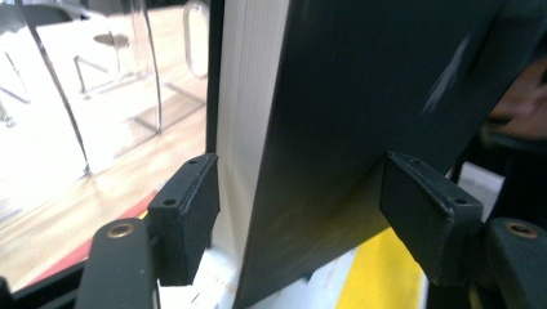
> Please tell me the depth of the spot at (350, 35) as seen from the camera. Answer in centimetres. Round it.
6 centimetres
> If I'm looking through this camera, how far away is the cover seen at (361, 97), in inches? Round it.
3 inches
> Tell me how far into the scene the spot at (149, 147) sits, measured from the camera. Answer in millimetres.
280 millimetres
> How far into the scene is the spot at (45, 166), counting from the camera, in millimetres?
238 millimetres
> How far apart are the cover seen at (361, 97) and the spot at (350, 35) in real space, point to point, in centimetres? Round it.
2 centimetres
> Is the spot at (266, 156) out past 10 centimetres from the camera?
No
